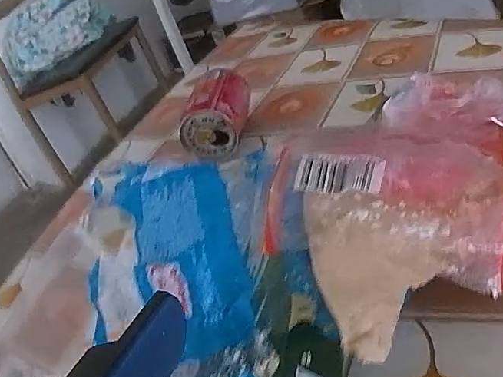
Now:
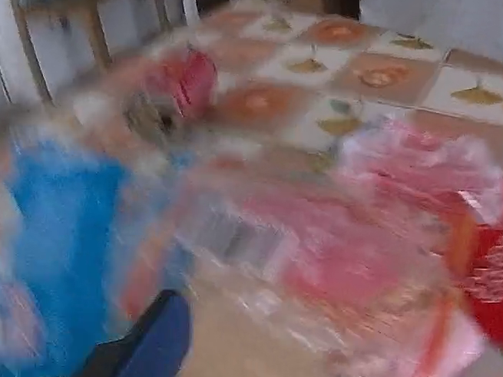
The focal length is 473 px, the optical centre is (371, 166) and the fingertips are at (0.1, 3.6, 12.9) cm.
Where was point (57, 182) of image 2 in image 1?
[158, 182]
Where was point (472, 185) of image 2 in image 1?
[499, 113]
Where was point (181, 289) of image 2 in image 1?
[307, 220]
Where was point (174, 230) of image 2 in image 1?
[280, 186]
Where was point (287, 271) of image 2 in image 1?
[387, 185]
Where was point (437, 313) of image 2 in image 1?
out of view
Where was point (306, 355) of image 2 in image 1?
[418, 243]
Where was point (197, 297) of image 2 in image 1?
[324, 222]
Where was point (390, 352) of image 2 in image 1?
[481, 230]
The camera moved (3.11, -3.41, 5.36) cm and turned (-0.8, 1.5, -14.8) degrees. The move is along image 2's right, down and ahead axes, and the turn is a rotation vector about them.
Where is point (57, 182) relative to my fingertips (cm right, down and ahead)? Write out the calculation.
Same point in image 1: (158, 182)
Lens distortion: too large to triangulate
Estimated depth ≈ 20.3 cm
Right of the camera ≈ -16.0 cm
Down from the camera ≈ 0.8 cm
From the fingertips = (right, down, depth) − fingertips = (-16.0, 0.8, 20.3) − (0.1, 3.6, 12.9) = (-16.1, -2.8, 7.4) cm
Between the fingers? no
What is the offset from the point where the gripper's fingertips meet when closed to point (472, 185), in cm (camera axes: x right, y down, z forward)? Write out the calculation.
Same point in image 1: (499, 113)
Lens distortion: small
With the camera's turn undone = (499, 113) rotated by (0.8, -1.5, 14.8) degrees = (496, 139)
Disparity in y = 139 − 185 = -46 px
Pixels from centre = 139 − 166 = -27 px
Depth = (focal length × move down − pixels from centre × move ahead) / disparity = (473 × (-3.41) − (-27) × 5.36) / (-46) = (-1612.93 − (-144.72)) / (-46) = -1468.21 / (-46) = 31.9 cm
Right of the camera = (x − centre x) × depth / focal length = (472 − 371) × 31.9 / 473 = 6.8 cm
Down from the camera = (y − centre y) × depth / focal length = (185 − 166) × 31.9 / 473 = 1.3 cm
From the fingertips = (right, down, depth) − fingertips = (6.8, 1.3, 31.9) − (0.1, 3.6, 12.9) = (6.7, -2.3, 19.0) cm
Between the fingers? no
